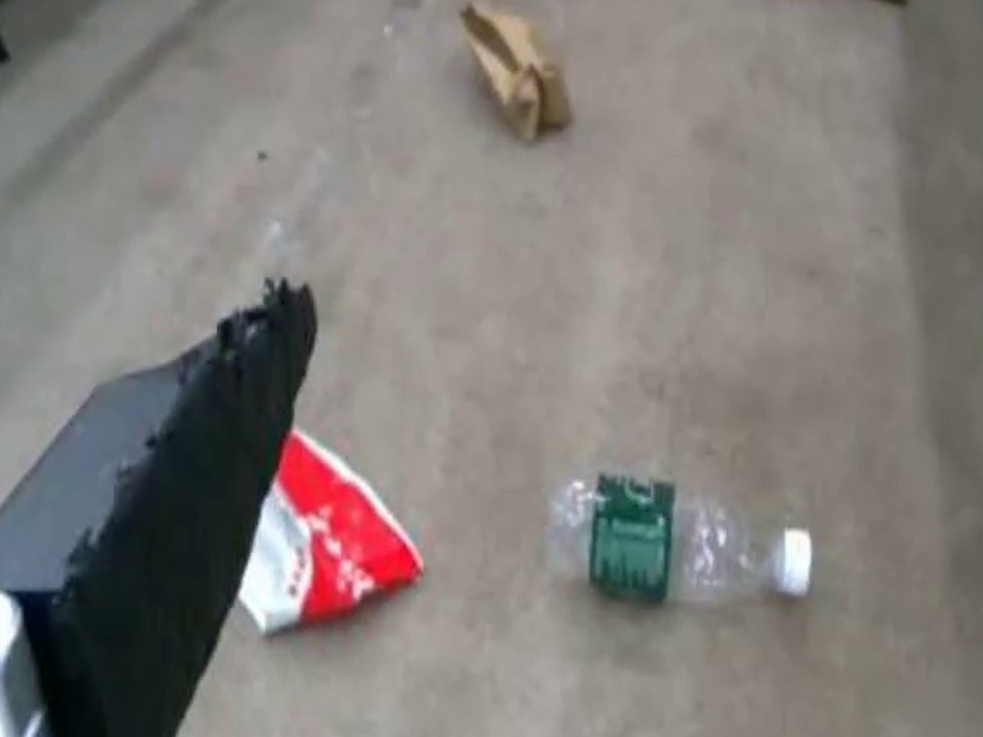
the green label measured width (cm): 5.1
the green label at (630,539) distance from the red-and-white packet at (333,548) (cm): 21.1
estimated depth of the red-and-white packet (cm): 58.9
